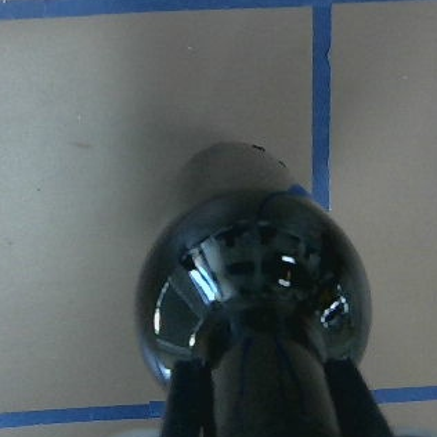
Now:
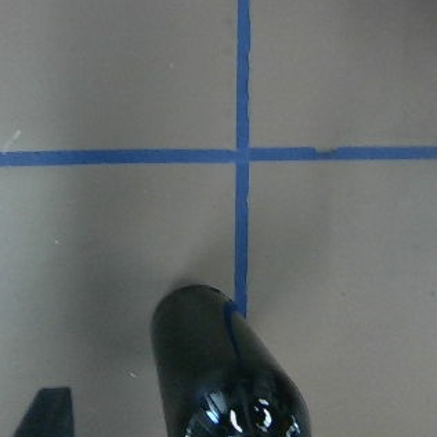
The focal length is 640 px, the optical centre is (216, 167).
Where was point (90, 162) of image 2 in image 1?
[116, 10]
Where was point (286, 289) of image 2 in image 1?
[383, 178]
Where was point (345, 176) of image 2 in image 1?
out of view
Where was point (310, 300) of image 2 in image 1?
[415, 192]
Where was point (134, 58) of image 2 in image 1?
out of view
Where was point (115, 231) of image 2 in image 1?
[154, 103]
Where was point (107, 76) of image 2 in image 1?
out of view
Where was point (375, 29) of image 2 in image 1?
out of view
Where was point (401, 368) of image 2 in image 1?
out of view
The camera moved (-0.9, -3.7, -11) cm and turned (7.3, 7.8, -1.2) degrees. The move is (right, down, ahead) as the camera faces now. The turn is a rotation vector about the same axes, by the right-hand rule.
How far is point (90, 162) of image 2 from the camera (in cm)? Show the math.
Match in image 1: (116, 10)
Lens distortion: small
With the camera's turn undone = (116, 10) rotated by (-7.3, -7.8, 1.2) degrees = (30, 88)
Parallax in y = 88 − 162 = -74 px
Pixels from centre = 88 − 167 = -79 px
Depth = (focal length × move down − pixels from centre × move ahead) ÷ parallax = (640 × (-3.7) − (-79) × (-11)) ÷ (-74) = (-2368 − 869) ÷ (-74) = -3237 ÷ (-74) = 43.7 cm
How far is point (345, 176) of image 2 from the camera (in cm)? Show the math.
Match in image 1: out of view, so can't triangulate
Depth ≈ 47.3 cm
